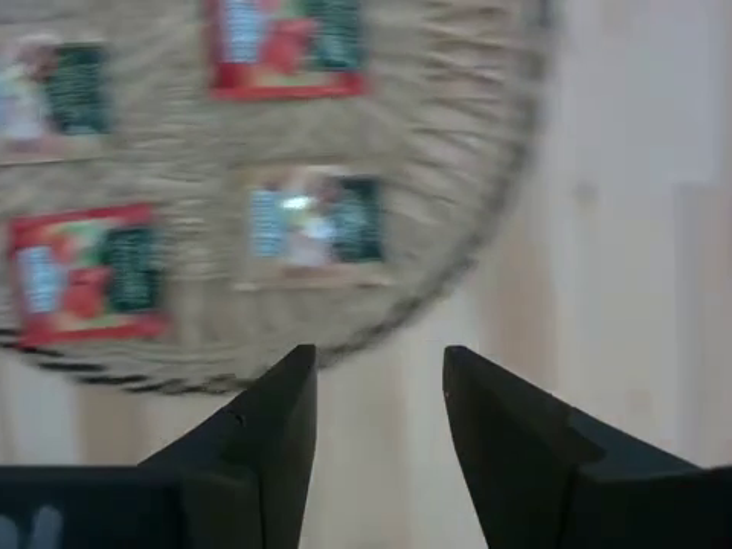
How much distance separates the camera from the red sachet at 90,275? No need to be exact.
roughly 244 millimetres
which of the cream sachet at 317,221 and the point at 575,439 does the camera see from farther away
the cream sachet at 317,221
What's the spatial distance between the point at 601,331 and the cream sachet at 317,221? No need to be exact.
roughly 161 millimetres
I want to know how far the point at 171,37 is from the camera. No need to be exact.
roughly 237 millimetres
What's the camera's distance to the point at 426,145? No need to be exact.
roughly 252 millimetres
